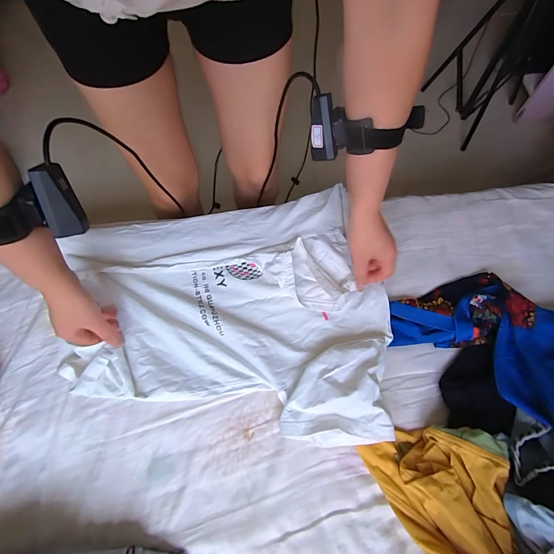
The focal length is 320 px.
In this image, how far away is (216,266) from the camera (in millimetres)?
506

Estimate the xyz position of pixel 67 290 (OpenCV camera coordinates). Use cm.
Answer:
(-24.5, 1.6, 36.9)

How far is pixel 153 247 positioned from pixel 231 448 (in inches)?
13.07

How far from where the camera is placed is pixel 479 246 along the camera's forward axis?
500 millimetres

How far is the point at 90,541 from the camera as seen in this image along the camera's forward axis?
0.39m

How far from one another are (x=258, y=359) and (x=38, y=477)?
12.93 inches

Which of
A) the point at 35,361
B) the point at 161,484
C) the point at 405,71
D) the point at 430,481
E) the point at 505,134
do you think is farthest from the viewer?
the point at 505,134

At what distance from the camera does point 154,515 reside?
1.301 feet

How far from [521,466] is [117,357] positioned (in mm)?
513

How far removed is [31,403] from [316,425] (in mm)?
402

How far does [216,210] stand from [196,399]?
0.60 m

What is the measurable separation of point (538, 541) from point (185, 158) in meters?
0.69

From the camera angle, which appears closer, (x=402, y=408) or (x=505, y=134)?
(x=402, y=408)

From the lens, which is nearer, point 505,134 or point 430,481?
point 430,481

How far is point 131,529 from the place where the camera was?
0.39 meters

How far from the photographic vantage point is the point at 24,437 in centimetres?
43.1

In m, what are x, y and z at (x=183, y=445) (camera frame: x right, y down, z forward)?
(-0.126, 0.227, 0.424)

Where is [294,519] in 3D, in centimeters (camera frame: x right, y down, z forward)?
(2.2, 29.9, 38.8)

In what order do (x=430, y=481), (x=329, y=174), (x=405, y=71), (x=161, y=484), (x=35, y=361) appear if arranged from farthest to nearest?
(x=329, y=174) → (x=35, y=361) → (x=161, y=484) → (x=430, y=481) → (x=405, y=71)

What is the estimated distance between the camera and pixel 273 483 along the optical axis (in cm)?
40.4

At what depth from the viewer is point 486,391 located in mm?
407

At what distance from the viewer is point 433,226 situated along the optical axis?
51.8cm

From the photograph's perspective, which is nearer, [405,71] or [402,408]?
[405,71]
